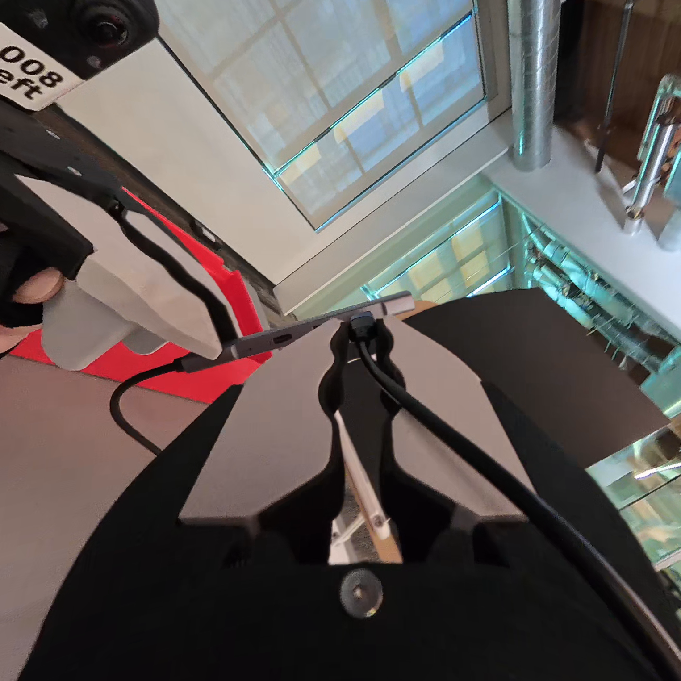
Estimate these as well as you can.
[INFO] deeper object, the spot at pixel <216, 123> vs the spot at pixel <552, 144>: The spot at pixel <552, 144>.
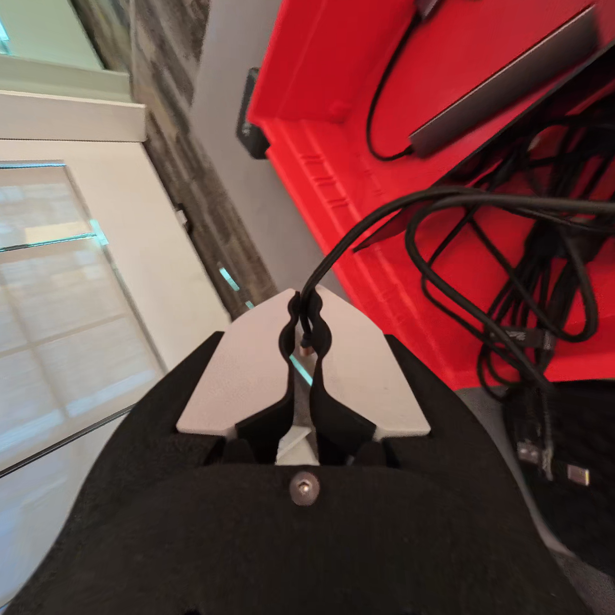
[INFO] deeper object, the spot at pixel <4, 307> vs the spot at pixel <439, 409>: The spot at pixel <4, 307>.
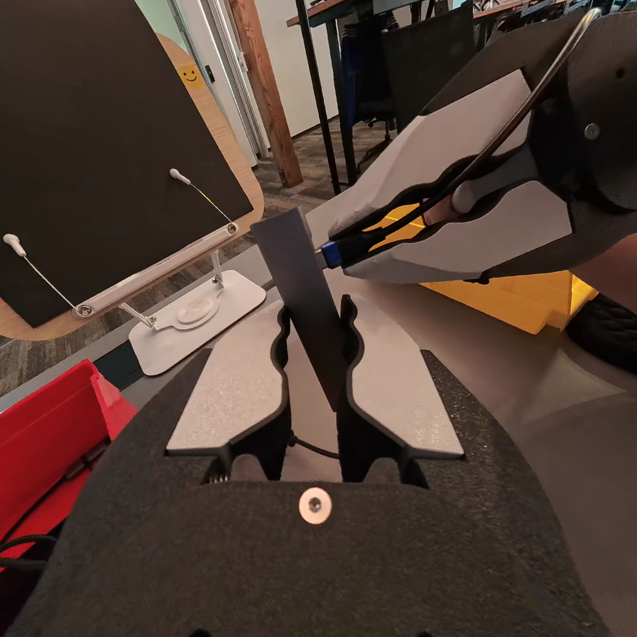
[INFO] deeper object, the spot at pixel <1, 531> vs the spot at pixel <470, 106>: The spot at pixel <1, 531>.
